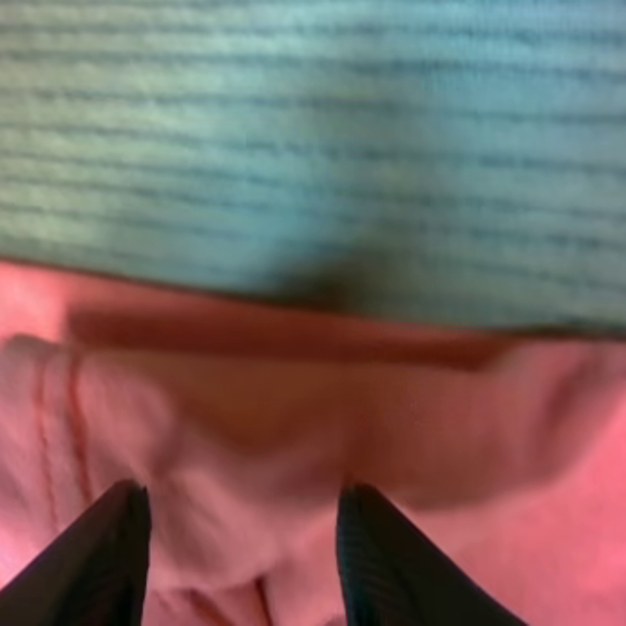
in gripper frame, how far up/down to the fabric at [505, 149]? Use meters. The gripper's vertical error to the fabric at [505, 149], expressed in its own frame, is 0.047 m up.
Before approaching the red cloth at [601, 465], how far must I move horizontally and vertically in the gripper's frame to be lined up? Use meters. Move the gripper 0.085 m right and 0.022 m down.
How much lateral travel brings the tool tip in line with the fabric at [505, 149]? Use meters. About 0.059 m right, I think.
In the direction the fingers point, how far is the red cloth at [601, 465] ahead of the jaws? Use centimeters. About 3.7 cm along the axis.
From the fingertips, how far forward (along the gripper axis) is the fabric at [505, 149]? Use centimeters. About 6.0 cm, forward only.
